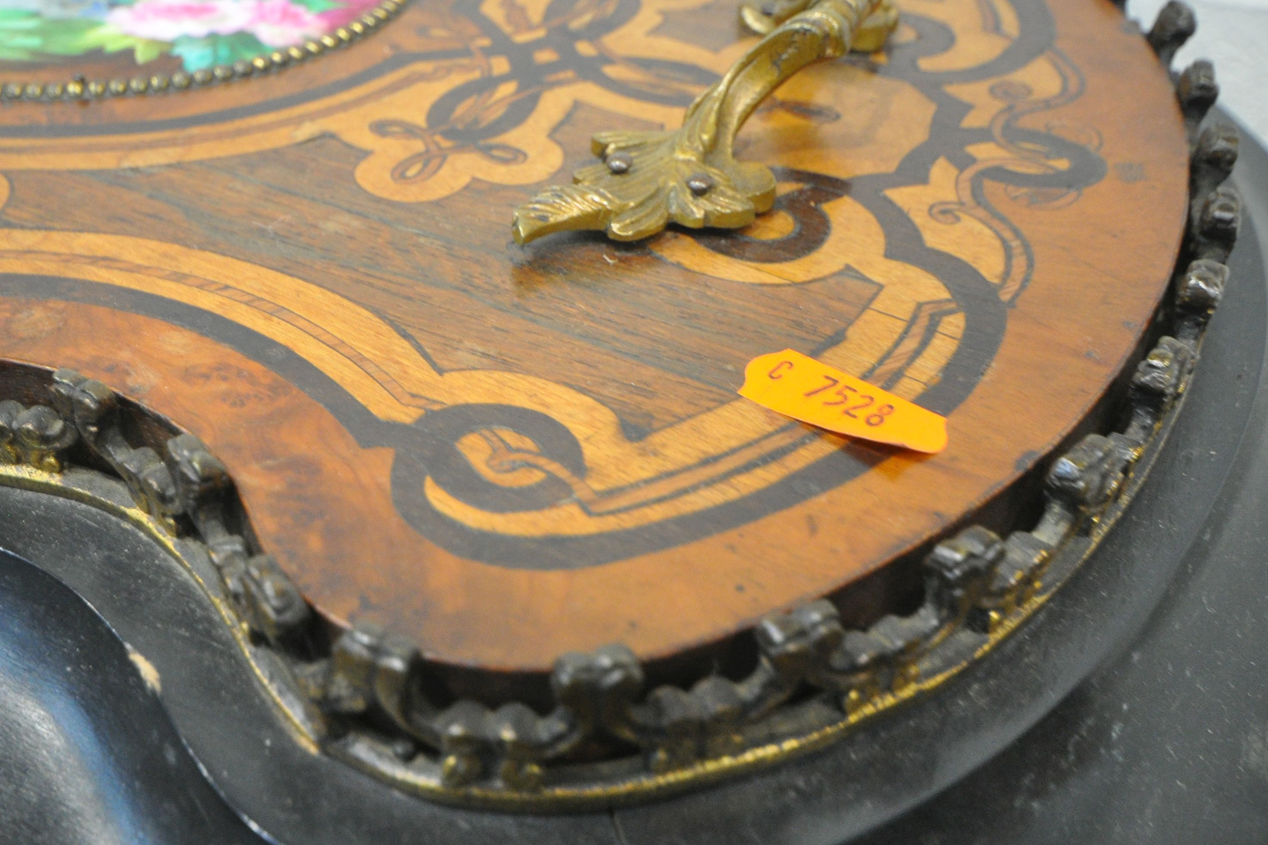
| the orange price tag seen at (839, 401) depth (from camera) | 0.294 metres. |
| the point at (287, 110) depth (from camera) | 0.372 metres. |
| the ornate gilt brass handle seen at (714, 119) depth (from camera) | 0.347 metres. |
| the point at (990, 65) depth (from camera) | 0.387 metres. |
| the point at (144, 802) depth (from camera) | 0.282 metres. |
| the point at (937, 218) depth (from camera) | 0.338 metres. |
